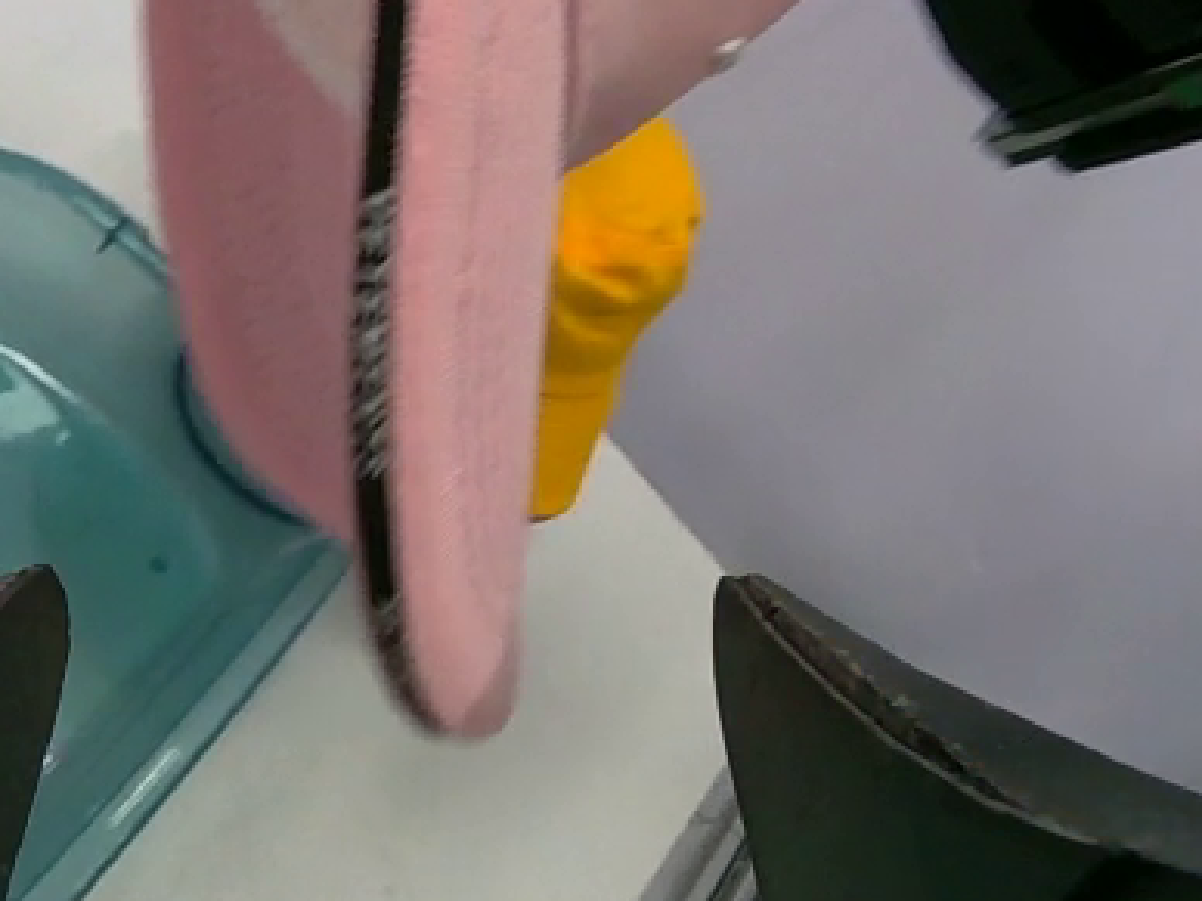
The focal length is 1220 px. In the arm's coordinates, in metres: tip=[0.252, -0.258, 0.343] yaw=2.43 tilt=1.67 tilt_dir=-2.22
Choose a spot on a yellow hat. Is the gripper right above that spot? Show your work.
Yellow hat: at (630, 221)
Going straight down, the gripper lands: below the image
Offset right in the image ≈ 0.146 m
Offset up in the image ≈ 0.309 m
Image right, in the arm's axes = (cos(yaw), sin(yaw)) = (cos(2.43), sin(2.43)) = (-0.757, 0.653)
Image up, in the arm's axes = (-sin(yaw), cos(yaw)) = (-0.653, -0.757)
Move = offset right × image right + offset up × image up = 0.146 × (-0.757, 0.653) + 0.309 × (-0.653, -0.757) = (-0.312, -0.139) m
Goal = tip + move = (0.252, -0.258) + (-0.312, -0.139) = (-0.060, -0.397) m
Distance to move = √((-0.312)² + (-0.139)²) = 0.342 m
Lined up (within 0.02 m)? 0.342 ≥ 0.02, so no
